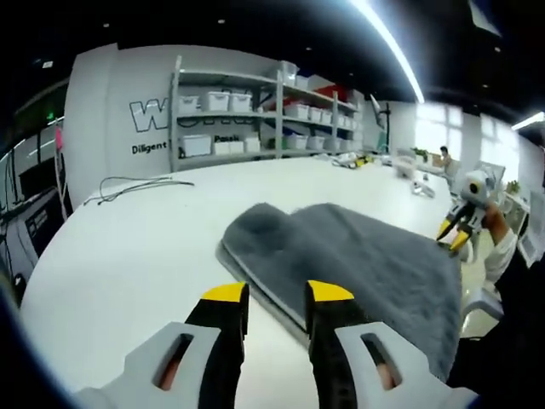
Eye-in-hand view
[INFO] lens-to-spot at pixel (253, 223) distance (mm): 280
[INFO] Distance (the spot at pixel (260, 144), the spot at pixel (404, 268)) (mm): 3040
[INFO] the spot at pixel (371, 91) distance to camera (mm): 4179
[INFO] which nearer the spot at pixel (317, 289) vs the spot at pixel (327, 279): spot at pixel (317, 289)
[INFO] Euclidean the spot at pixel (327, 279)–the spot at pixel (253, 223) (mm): 143
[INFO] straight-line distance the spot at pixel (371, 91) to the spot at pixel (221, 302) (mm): 6164
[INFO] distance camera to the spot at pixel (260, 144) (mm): 2989
